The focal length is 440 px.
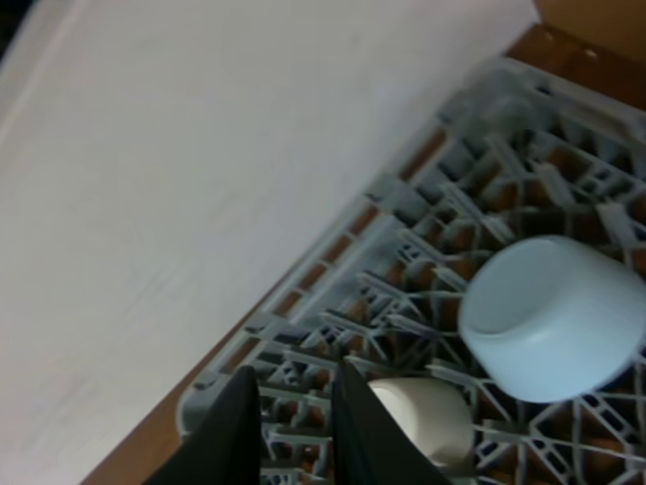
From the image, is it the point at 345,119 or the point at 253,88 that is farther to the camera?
the point at 345,119

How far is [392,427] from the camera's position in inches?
2.63

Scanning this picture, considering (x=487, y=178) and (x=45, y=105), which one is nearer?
(x=45, y=105)

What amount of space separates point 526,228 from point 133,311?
44.0 cm

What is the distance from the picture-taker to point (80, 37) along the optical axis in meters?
0.32

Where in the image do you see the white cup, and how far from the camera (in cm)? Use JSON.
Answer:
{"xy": [425, 421], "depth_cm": 31.4}

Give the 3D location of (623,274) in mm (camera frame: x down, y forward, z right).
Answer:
(20, 285, 186)

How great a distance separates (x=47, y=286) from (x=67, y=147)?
169mm

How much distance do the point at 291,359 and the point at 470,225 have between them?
24.5 cm

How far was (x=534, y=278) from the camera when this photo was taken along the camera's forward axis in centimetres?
30.5

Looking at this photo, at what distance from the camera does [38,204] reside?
0.39m

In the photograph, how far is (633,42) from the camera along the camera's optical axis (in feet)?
1.29

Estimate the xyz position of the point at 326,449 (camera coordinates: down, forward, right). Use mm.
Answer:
(215, 455, 3)

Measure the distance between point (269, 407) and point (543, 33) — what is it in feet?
1.66

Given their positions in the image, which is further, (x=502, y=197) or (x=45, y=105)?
(x=502, y=197)

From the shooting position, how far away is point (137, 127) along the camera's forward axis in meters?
0.38

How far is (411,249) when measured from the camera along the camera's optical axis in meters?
0.46

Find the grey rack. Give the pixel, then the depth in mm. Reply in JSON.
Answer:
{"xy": [425, 256], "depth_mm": 450}

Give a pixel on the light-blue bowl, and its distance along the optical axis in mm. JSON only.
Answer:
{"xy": [553, 317], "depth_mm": 288}

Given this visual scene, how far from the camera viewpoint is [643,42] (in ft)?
1.26
